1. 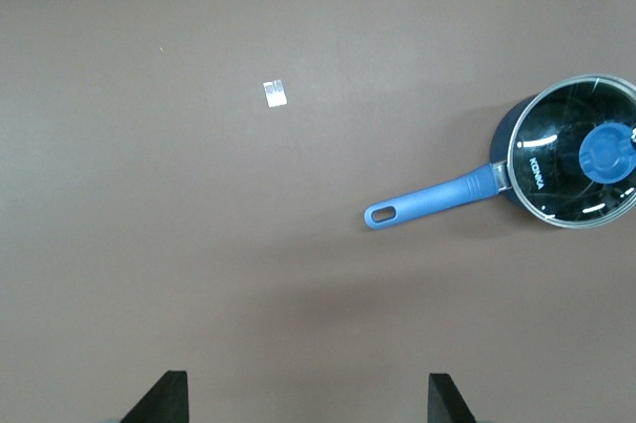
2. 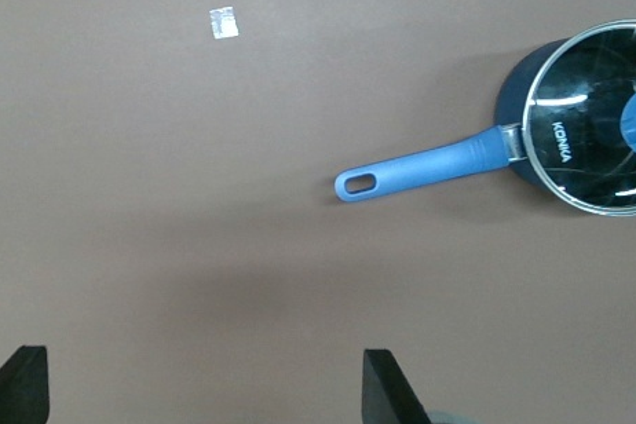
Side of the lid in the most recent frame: right.
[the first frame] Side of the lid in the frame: right.
